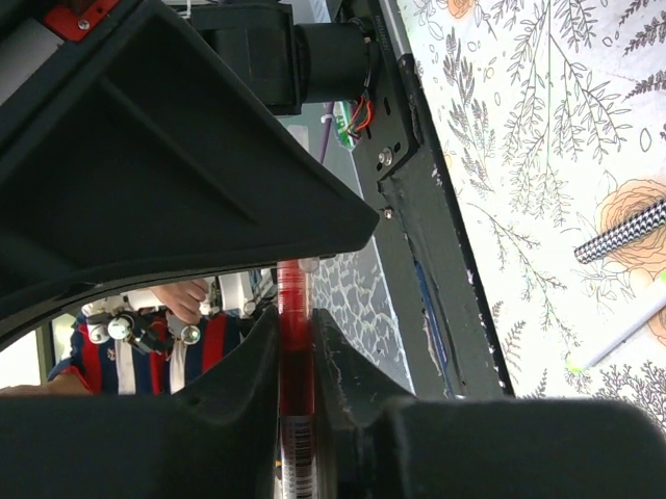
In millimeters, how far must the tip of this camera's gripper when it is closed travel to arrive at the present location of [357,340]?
384

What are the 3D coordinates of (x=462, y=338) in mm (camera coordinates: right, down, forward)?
(93, 65, 333)

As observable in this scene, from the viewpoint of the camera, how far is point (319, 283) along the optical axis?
24.21 inches

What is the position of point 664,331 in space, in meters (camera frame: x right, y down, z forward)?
(0.140, 0.035, 0.199)

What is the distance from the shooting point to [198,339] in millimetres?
1050

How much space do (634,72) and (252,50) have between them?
0.749ft

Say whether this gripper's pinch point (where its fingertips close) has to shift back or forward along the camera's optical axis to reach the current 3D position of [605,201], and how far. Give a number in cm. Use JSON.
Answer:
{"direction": "forward", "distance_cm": 6.6}

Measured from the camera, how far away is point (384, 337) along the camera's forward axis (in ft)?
1.478

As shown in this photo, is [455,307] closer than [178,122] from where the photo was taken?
No

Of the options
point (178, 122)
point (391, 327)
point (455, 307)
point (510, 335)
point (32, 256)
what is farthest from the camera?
point (391, 327)

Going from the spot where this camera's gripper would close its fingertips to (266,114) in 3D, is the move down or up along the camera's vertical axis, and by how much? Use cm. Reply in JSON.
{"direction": "up", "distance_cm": 5.5}

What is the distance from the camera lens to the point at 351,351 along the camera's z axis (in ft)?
0.323

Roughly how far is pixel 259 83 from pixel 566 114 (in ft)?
0.649

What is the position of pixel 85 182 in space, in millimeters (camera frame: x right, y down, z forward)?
(-56, -15, 98)

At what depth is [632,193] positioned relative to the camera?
20.2 cm

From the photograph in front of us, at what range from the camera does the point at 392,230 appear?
15.72 inches

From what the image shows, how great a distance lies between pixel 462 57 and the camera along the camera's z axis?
28.8 cm

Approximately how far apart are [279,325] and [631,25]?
0.626 feet

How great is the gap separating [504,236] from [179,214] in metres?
0.222

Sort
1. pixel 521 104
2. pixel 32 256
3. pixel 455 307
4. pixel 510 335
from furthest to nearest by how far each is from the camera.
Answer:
pixel 455 307 > pixel 510 335 > pixel 521 104 > pixel 32 256

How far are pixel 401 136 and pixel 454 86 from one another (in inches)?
2.55

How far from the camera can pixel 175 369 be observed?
1024mm

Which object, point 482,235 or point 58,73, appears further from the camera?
point 482,235

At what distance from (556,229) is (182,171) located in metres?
0.204

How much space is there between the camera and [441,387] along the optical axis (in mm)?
366

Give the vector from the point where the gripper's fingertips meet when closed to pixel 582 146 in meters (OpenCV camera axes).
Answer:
(0.129, -0.069, 0.072)

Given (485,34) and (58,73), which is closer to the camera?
(58,73)
